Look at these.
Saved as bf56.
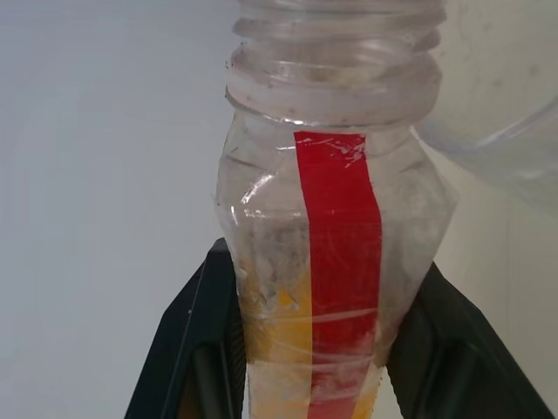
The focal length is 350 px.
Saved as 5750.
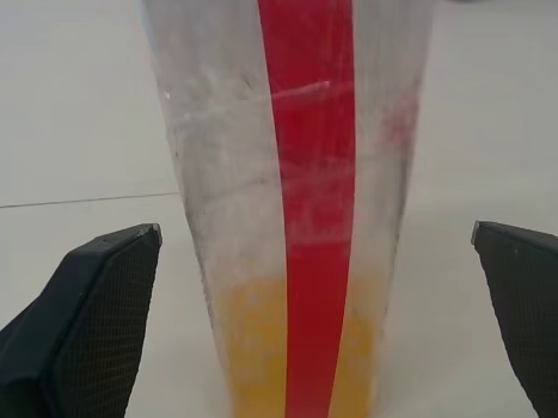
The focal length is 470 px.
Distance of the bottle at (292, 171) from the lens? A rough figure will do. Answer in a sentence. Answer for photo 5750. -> Seen from the camera, the bottle at (292, 171) lies at a depth of 3 inches.
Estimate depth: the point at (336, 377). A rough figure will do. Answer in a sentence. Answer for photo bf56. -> The range from the camera to the point at (336, 377) is 3 inches.
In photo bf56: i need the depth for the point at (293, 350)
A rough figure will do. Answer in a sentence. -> Along the camera's viewing axis, the point at (293, 350) is 3 inches out.
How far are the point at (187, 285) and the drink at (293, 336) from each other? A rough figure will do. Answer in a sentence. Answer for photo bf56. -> From the point at (187, 285) to the drink at (293, 336) it is 1 inch.
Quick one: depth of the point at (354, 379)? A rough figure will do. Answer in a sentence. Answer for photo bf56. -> The estimated depth of the point at (354, 379) from the camera is 3 inches.
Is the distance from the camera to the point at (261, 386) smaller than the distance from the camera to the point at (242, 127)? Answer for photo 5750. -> No
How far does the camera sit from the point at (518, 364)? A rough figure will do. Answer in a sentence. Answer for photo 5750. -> The point at (518, 364) has a depth from the camera of 3 inches.
